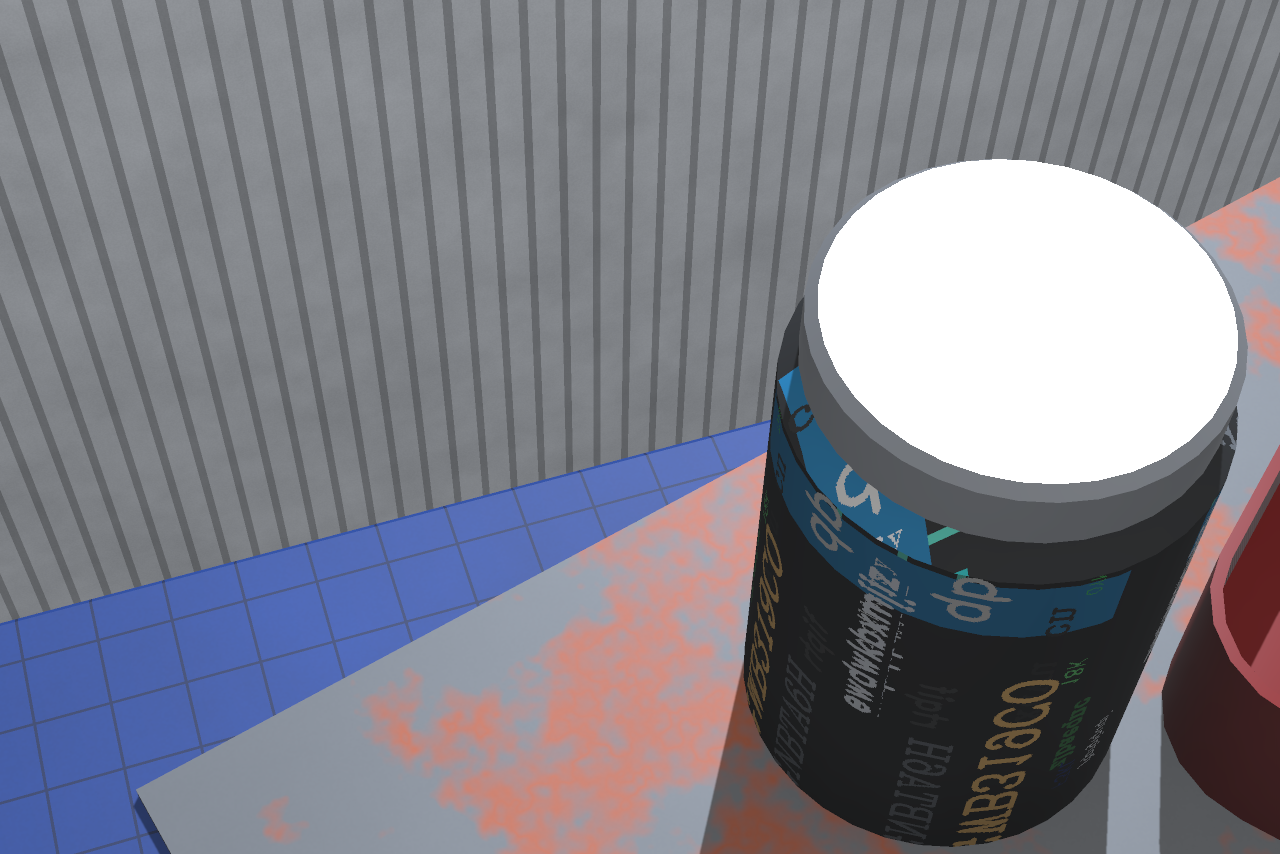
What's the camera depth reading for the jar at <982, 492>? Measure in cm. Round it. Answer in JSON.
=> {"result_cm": 30}
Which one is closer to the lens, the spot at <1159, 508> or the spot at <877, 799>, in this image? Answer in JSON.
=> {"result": "spot at <1159, 508>"}
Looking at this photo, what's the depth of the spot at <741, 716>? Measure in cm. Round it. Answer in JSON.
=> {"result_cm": 41}
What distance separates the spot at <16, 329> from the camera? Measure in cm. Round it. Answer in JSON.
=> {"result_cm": 88}
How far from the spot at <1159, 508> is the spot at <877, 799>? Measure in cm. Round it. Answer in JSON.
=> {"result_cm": 10}
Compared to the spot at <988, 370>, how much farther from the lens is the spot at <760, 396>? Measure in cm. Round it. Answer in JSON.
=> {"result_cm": 79}
